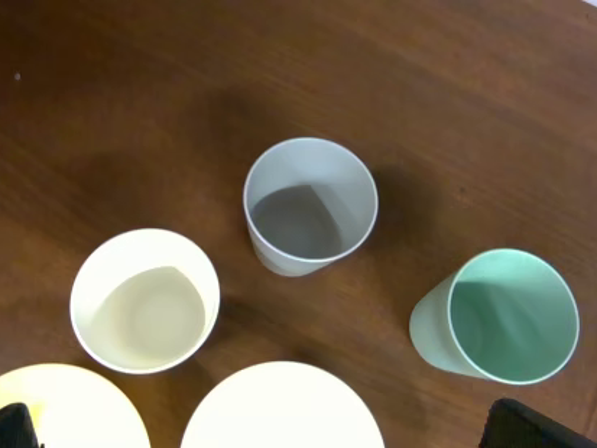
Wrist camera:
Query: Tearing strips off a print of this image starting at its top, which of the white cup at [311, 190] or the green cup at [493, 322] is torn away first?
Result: the white cup
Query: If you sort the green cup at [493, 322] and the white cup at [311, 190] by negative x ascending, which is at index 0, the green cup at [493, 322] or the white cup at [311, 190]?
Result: the green cup
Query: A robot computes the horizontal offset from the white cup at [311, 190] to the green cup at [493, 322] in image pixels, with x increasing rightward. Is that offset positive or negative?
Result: positive
